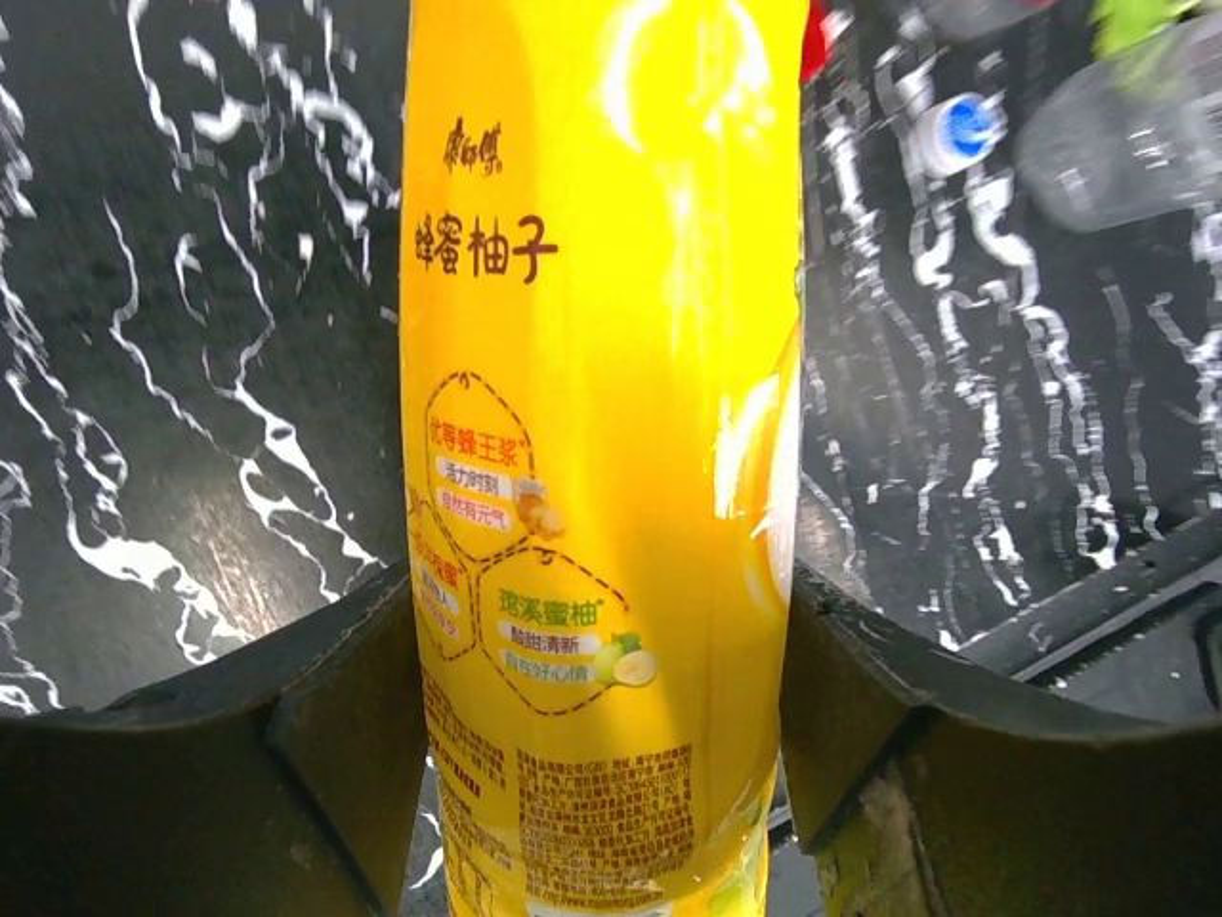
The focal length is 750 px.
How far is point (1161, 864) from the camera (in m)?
0.047
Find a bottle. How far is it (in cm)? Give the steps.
Position in the image: (1121, 148)
Endpoints: (1110, 58), (1154, 214)
Apparent size = sqrt((1154 - 1110)**2 + (214 - 58)**2) = 162 px
Real size ~ 6.8 cm
Distance = focal length * real size / apparent size = 750 * 6.8 / 162 = 31.5 cm
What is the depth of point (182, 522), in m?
0.254
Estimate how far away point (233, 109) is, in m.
0.251
